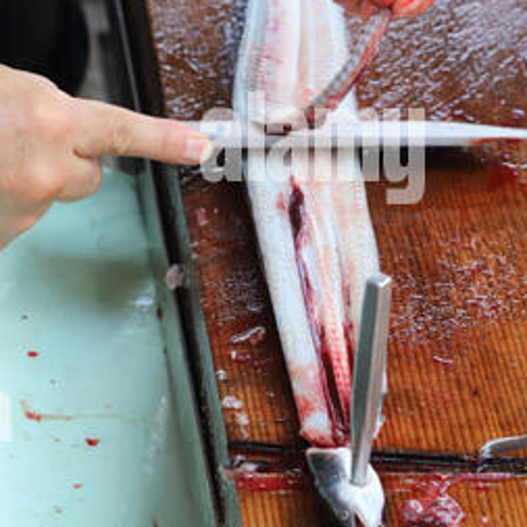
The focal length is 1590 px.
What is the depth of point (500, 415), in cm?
96.7
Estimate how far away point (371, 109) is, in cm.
113.8
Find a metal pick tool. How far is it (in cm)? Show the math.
Location: (369, 373)
Edges: (357, 486), (380, 273)
Apparent size = sqrt((380 - 357)**2 + (486 - 273)**2) = 214 px
Actual size ~ 11.5 cm
Depth = focal length * actual size / apparent size = 1590 * 11.5 / 214 = 85.4 cm
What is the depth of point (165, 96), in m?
1.143
